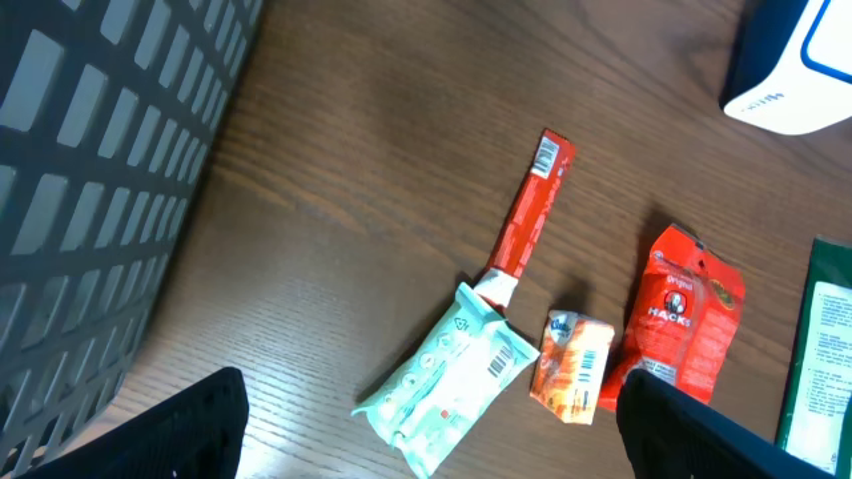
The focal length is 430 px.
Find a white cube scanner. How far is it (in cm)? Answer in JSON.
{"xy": [788, 95], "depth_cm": 34.3}
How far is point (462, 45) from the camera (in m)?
0.348
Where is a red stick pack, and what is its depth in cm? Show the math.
Location: (554, 155)
Endpoints: (489, 301), (561, 139)
Size in pixels = √((561 - 489)² + (301 - 139)²) = 177 px
Real size ≈ 14.6 cm
Depth = focal length × real size / size in pixels = 430 × 14.6 / 177 = 35.5 cm
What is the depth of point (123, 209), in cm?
18.6
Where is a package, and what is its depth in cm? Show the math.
Location: (687, 308)
Endpoints: (633, 314), (727, 347)
Size in pixels = √((727 - 633)² + (347 - 314)²) = 100 px
Real size ≈ 8.5 cm
Depth = focal length × real size / size in pixels = 430 × 8.5 / 100 = 36.5 cm
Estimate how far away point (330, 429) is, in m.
0.332
